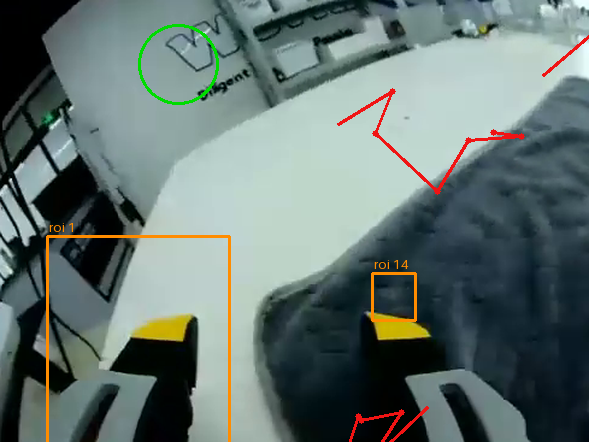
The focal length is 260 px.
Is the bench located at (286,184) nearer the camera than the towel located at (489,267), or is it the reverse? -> the towel
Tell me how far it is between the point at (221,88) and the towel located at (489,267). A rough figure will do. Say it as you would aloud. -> two hundred fifty-four centimetres
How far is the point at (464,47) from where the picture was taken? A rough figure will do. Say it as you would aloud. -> sixty-three centimetres
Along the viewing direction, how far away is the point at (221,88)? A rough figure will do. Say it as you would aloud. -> two hundred fifteen centimetres
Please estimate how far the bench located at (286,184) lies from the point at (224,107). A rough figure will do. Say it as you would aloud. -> two hundred twenty-eight centimetres
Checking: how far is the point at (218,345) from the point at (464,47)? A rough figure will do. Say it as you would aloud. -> one hundred twelve centimetres
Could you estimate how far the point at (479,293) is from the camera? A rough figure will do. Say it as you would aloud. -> twelve centimetres
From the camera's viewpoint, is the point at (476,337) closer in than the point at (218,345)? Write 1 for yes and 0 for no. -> 1
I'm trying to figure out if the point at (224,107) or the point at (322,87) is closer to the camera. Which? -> the point at (322,87)
